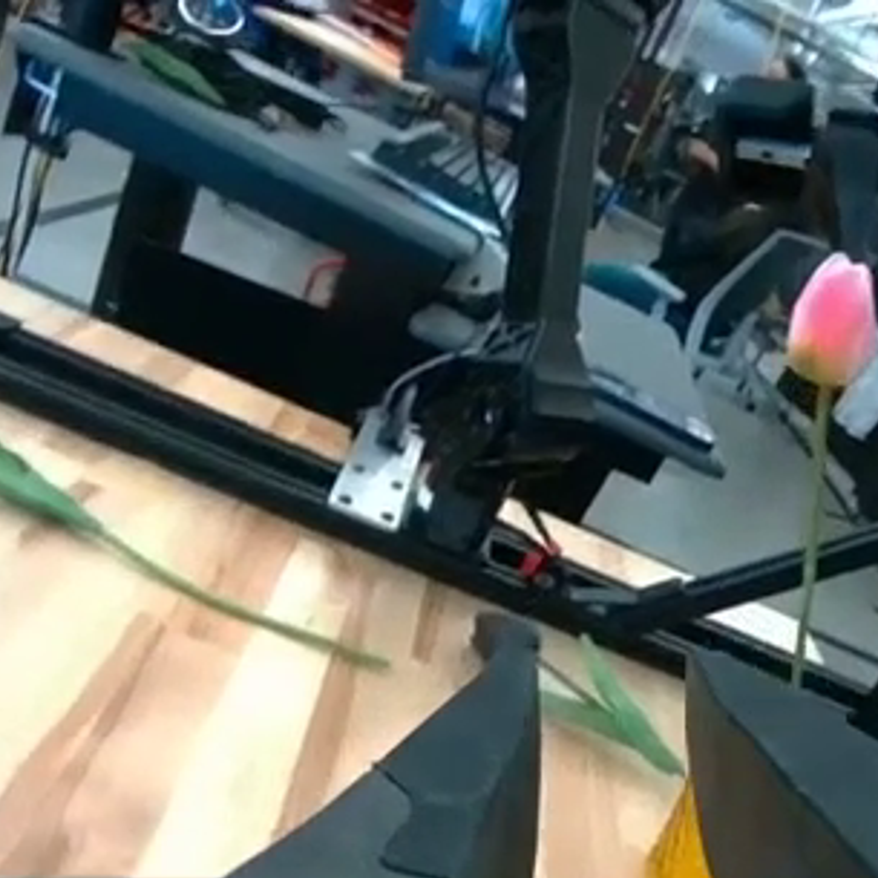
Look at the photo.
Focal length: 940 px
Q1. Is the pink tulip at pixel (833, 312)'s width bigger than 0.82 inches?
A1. Yes.

